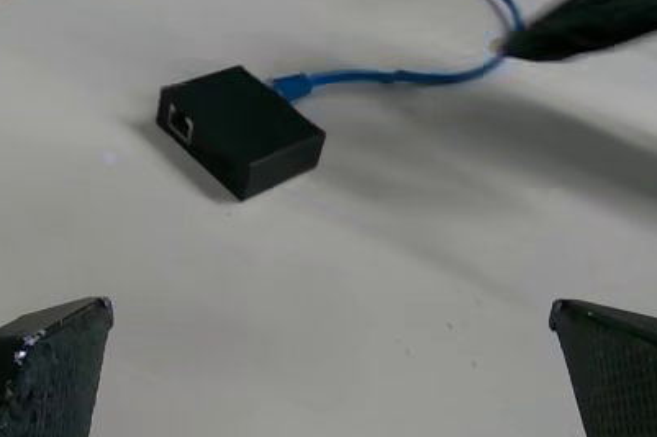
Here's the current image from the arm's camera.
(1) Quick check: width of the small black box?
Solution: Just about 2.3 in.
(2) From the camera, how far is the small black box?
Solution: Approximately 9.9 in.
